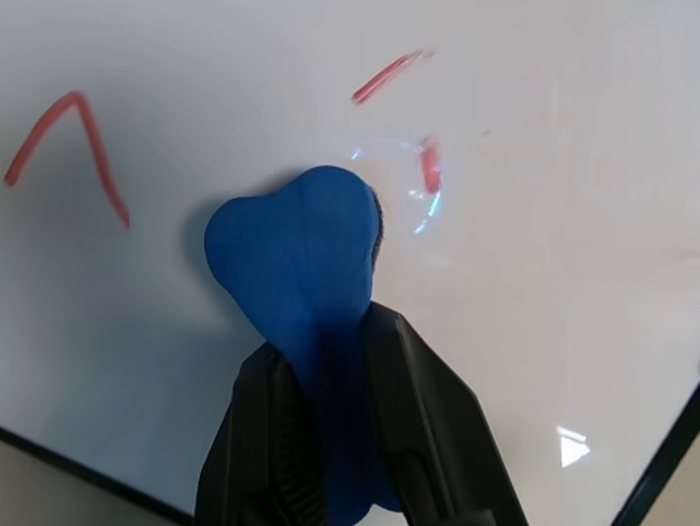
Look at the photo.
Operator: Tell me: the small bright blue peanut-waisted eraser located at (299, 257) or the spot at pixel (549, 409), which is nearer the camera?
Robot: The small bright blue peanut-waisted eraser located at (299, 257)
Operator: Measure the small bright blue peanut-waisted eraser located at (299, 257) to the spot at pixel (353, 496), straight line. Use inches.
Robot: 2.0 inches
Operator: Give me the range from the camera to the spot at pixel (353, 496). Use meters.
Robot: 0.121 meters
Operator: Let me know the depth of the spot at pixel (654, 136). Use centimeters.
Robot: 12.9 centimeters
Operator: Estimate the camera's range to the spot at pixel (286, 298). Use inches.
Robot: 4.5 inches
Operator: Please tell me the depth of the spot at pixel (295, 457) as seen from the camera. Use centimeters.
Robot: 9.9 centimeters
